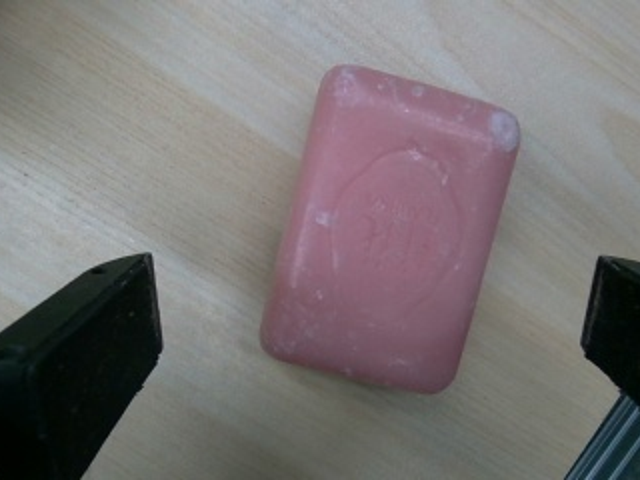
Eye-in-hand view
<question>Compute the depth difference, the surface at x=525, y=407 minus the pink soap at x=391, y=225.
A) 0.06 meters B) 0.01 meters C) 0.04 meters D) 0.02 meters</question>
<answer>C</answer>
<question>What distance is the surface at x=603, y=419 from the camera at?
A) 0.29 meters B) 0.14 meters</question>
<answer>B</answer>
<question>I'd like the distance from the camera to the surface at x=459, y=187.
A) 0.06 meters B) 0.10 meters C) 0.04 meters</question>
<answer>B</answer>
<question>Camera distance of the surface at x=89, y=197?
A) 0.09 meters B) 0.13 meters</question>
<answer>B</answer>
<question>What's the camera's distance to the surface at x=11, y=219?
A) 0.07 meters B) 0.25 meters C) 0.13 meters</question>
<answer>C</answer>
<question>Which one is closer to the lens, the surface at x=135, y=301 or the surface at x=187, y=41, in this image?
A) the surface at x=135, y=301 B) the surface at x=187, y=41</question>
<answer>A</answer>
